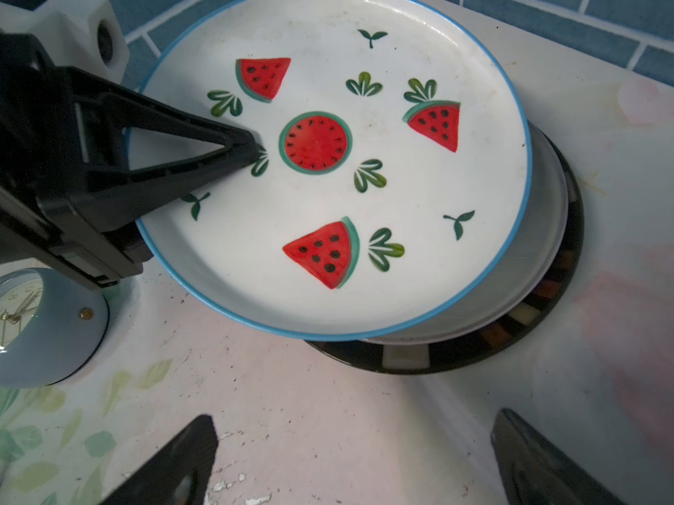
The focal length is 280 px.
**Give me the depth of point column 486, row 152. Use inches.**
Approx. 6.1 inches

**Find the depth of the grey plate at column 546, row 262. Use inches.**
Approx. 6.0 inches

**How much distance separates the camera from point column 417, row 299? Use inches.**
Approx. 5.1 inches

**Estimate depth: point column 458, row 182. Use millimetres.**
Approx. 153 millimetres

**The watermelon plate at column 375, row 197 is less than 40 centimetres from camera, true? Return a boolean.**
True

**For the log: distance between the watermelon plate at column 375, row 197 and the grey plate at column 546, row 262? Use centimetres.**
Approx. 10.1 centimetres

